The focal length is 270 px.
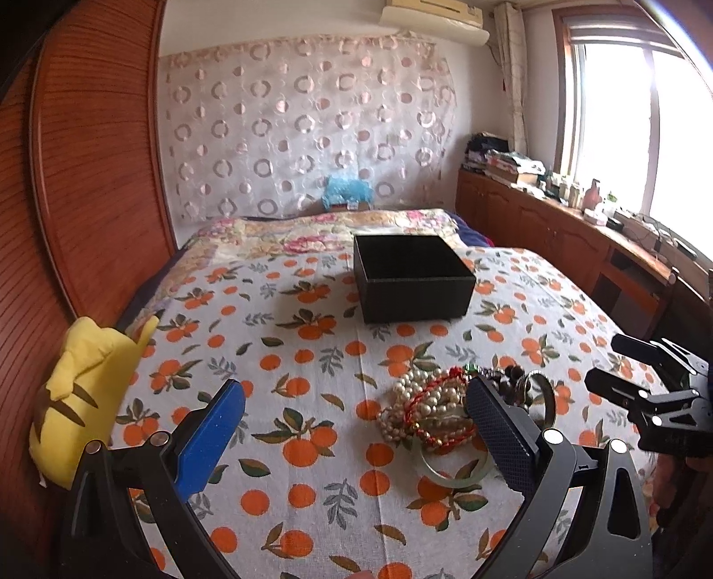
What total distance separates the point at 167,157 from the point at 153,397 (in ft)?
7.253

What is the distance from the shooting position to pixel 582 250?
41.40 inches

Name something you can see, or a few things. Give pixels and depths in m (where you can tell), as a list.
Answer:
- open black box (414, 276)
- wooden cabinet (579, 240): 1.058 m
- wooden wardrobe (89, 177)
- yellow plush toy (84, 401)
- pale green bangle (445, 475)

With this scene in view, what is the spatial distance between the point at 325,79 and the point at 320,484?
221.8 cm

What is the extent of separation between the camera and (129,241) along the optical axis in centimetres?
74.5

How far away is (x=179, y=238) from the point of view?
6.315 ft

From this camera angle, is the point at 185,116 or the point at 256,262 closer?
the point at 256,262

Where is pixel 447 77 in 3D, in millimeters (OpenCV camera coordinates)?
(739, -1827, 1561)

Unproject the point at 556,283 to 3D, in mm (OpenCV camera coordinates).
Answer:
(365, -37, 403)

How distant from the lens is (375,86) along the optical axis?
1.579 meters

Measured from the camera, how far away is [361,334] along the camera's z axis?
11.68 inches

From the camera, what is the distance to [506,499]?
0.143m

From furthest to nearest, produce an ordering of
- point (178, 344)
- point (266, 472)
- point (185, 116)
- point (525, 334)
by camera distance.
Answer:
point (185, 116) → point (525, 334) → point (178, 344) → point (266, 472)

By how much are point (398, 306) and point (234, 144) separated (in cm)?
203.1

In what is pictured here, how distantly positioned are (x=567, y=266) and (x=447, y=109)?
154.2 centimetres

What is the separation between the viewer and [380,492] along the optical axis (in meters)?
0.160

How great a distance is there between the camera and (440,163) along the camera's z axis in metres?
1.999

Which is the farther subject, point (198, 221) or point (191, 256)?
point (198, 221)
